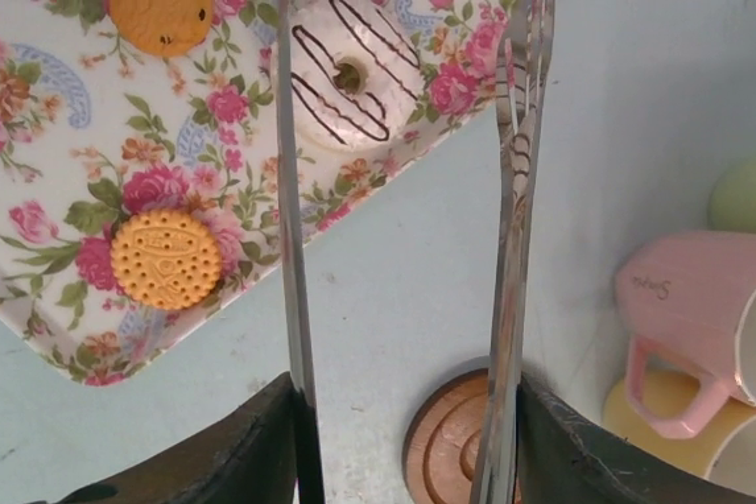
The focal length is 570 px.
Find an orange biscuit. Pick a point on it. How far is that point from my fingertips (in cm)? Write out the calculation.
Where the fingertips would meet: at (410, 385), depth ≈ 14.9 cm
Orange biscuit: at (165, 244), depth ≈ 26.4 cm
Forward = object depth - fingertip depth = 26.4 - 14.9 = 11.5 cm
Right of the fingertips ≈ -11.6 cm
Down from the fingertips ≈ -5.2 cm
Distance = √(forward² + right² + down²) = √(11.5² + (-11.6)² + (-5.2)²) = 17.1 cm
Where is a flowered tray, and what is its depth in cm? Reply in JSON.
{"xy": [36, 131], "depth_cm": 24.7}
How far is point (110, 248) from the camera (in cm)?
26.6
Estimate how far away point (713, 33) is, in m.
0.337
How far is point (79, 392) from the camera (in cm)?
28.1
